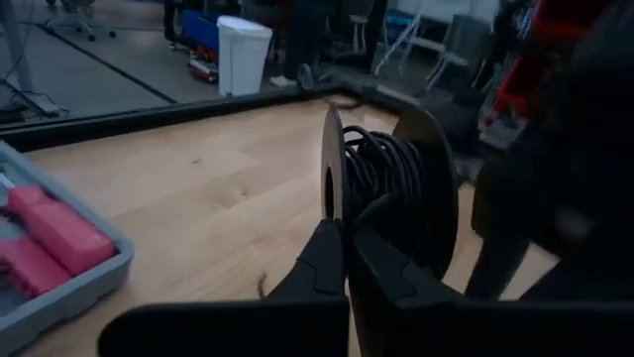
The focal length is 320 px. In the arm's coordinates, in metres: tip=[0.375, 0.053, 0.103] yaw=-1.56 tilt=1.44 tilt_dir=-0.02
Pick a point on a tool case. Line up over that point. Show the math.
Tool case: pixel (30, 315)
Where the gripper would land: (348, 237)
Offset right in the image ≈ -0.124 m
Offset up in the image ≈ 0.011 m (measured in the arm's xy plane; from this camera angle, the point appears below the landing spot)
Image right, in the arm's axes = (cos(yaw), sin(yaw)) = (cos(-1.56), sin(-1.56)) = (0.011, -1.000)
Image up, in the arm's axes = (-sin(yaw), cos(yaw)) = (1.000, 0.011)
Move = offset right × image right + offset up × image up = -0.124 × (0.011, -1.000) + 0.011 × (1.000, 0.011) = (0.010, 0.124) m
New position = tip + move = (0.375, 0.053) + (0.010, 0.124) = (0.385, 0.177) m
Distance to move = √(0.010² + 0.124²) = 0.124 m
Lined up already (within 0.02 m)? 0.124 ≥ 0.02, so no
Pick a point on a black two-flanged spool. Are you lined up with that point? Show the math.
Black two-flanged spool: pixel (417, 129)
Where the gripper would land: (348, 237)
Offset right in the image ≈ 0.024 m
Offset up in the image ≈ 0.043 m
Image right, in the arm's axes = (cos(yaw), sin(yaw)) = (cos(-1.56), sin(-1.56)) = (0.011, -1.000)
Image up, in the arm's axes = (-sin(yaw), cos(yaw)) = (1.000, 0.011)
Move = offset right × image right + offset up × image up = 0.024 × (0.011, -1.000) + 0.043 × (1.000, 0.011) = (0.043, -0.024) m
New position = tip + move = (0.375, 0.053) + (0.043, -0.024) = (0.418, 0.029) m
Distance to move = √(0.043² + (-0.024)²) = 0.049 m
Lined up (within 0.02 m)? 0.049 ≥ 0.02, so no
